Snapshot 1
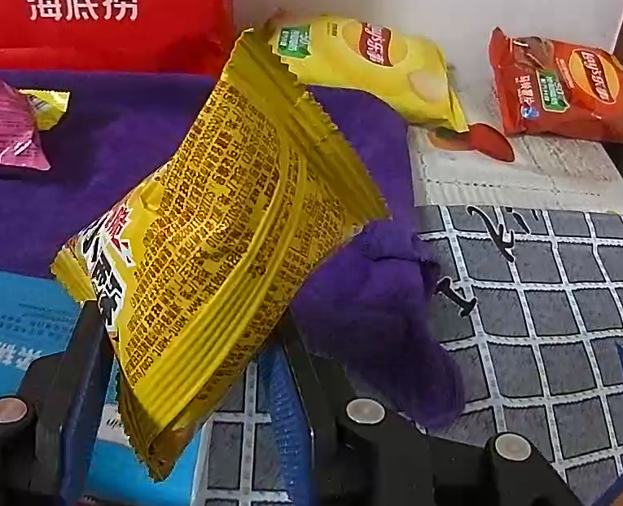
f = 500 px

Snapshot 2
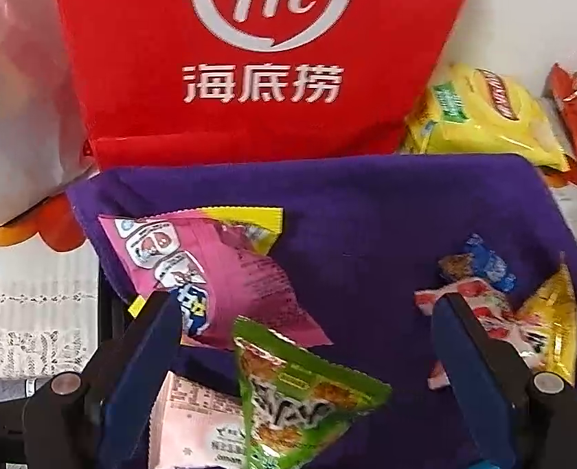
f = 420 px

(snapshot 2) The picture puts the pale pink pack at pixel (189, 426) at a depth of eighteen centimetres.
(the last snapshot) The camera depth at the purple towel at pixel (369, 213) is thirty centimetres.
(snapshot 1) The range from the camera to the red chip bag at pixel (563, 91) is forty-two centimetres.
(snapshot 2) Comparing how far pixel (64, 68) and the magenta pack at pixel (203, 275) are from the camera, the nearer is the magenta pack at pixel (203, 275).
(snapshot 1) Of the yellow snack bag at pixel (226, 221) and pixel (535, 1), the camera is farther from pixel (535, 1).
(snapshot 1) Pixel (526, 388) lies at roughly twenty-six centimetres from the camera.
